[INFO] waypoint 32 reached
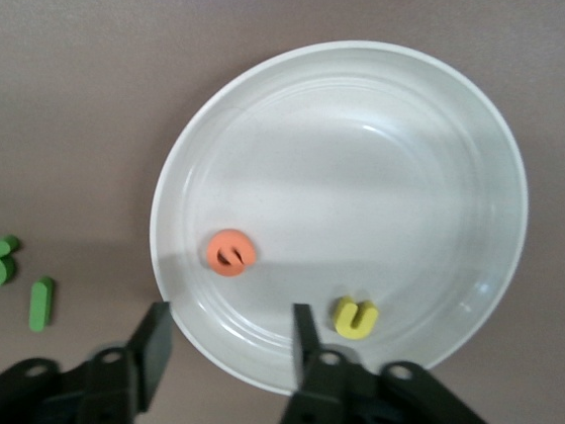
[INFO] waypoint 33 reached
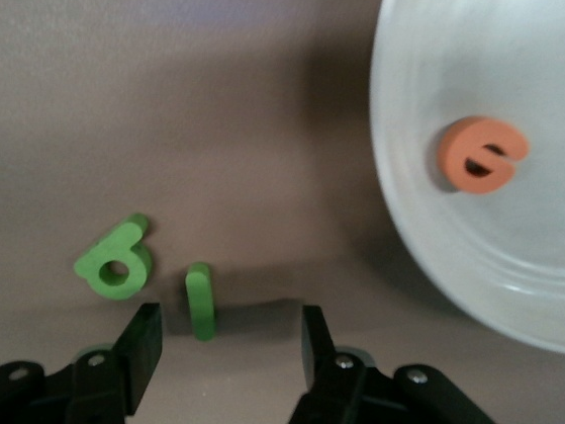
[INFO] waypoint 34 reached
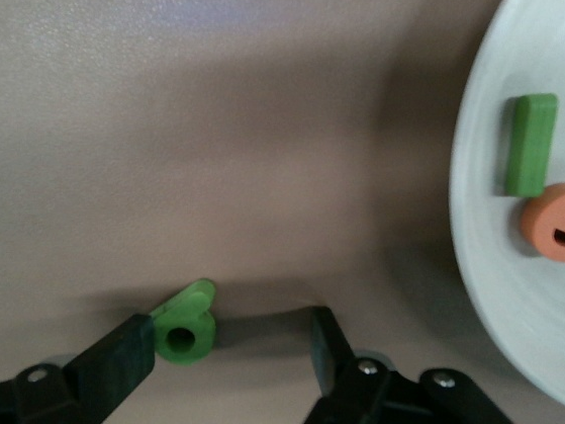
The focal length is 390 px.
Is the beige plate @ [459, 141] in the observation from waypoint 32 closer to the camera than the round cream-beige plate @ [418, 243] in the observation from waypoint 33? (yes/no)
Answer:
no
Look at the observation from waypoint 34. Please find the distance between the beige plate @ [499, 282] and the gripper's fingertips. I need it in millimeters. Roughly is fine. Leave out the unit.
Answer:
100
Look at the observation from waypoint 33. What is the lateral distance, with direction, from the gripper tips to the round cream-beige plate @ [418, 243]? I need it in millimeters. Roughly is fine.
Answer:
right by 60
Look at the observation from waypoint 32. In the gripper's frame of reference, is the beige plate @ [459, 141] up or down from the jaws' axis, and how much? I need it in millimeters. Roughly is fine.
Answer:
up by 76
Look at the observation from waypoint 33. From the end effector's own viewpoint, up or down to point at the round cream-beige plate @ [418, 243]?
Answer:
up
